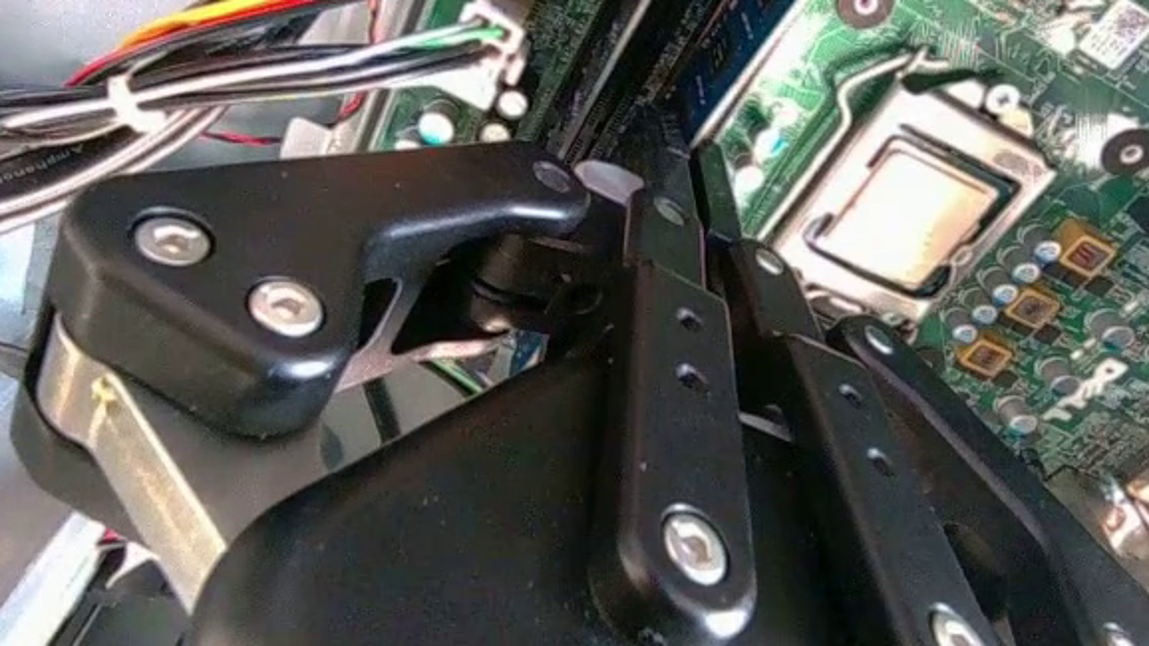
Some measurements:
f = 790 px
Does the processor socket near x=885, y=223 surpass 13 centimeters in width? no
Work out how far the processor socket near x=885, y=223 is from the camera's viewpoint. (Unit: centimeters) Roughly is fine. Approximately 19 centimeters.
